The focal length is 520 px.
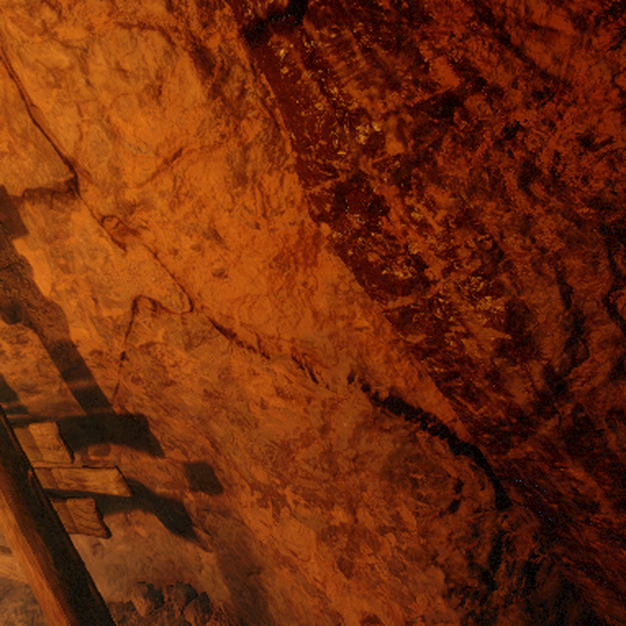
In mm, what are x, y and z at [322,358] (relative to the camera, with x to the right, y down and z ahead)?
(25, 169, 2198)

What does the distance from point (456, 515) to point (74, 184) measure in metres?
2.15

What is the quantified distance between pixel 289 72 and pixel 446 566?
1.94 metres

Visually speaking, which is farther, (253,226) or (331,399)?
(331,399)

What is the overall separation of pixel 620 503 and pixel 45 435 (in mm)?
2612

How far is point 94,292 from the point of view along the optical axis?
2.73 meters

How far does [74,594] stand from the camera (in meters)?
3.09

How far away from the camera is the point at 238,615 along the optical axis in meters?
3.71

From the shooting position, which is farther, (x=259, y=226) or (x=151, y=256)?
(x=151, y=256)

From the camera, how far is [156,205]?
7.08ft

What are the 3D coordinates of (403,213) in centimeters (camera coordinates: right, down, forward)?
(28, -32, 168)

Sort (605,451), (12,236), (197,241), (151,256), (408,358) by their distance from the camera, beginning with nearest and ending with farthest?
(605,451) → (408,358) → (197,241) → (151,256) → (12,236)

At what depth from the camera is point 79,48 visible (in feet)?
6.02

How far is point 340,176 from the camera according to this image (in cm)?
173

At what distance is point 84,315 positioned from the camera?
2.94 metres

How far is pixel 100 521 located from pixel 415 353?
2138 millimetres

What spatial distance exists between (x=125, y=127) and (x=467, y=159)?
132 centimetres

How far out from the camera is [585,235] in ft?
5.08

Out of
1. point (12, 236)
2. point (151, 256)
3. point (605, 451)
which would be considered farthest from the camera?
point (12, 236)

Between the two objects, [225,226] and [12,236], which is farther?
[12,236]

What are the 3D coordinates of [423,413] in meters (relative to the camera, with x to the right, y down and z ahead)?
(0.39, 0.35, 2.06)

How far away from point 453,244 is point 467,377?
0.47 m

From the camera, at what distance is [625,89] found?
4.47ft
